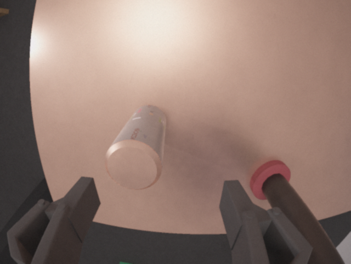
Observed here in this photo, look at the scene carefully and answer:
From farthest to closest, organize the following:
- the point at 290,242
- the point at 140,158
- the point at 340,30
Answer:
the point at 340,30, the point at 140,158, the point at 290,242

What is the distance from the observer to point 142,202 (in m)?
0.339

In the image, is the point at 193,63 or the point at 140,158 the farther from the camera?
the point at 193,63

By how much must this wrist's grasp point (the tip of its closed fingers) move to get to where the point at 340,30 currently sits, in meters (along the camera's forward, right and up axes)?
(0.096, 0.350, 0.248)

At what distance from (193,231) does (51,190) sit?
355mm

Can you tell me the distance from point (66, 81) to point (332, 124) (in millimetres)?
532

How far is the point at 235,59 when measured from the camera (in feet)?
0.783

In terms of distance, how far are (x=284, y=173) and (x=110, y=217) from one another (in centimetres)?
38.9

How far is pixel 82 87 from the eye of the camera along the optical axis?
0.820 ft

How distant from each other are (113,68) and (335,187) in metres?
0.643

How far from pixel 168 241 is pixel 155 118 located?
72.07 inches

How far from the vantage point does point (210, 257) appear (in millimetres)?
1798

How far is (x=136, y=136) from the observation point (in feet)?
0.495

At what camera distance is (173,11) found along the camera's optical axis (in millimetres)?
212

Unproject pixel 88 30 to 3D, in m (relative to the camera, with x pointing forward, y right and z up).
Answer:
(0.216, -0.134, 0.154)

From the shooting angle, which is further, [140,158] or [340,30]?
[340,30]

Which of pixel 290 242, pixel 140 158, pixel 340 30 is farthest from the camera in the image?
pixel 340 30

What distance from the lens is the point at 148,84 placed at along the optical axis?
252 mm

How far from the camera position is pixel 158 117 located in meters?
0.224

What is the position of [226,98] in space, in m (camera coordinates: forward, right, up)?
(0.262, 0.079, 0.051)

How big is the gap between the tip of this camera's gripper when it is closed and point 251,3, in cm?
28.6

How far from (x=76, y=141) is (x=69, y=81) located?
0.355ft

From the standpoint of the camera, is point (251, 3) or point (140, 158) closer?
point (140, 158)

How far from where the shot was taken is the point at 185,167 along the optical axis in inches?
12.08

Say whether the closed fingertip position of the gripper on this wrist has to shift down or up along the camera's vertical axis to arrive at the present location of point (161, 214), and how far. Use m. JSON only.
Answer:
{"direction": "down", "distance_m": 0.138}

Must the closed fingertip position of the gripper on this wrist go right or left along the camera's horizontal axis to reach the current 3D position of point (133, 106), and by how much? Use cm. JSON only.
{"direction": "left", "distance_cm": 5.4}

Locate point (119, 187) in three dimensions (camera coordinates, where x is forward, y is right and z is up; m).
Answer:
(0.323, -0.110, -0.108)
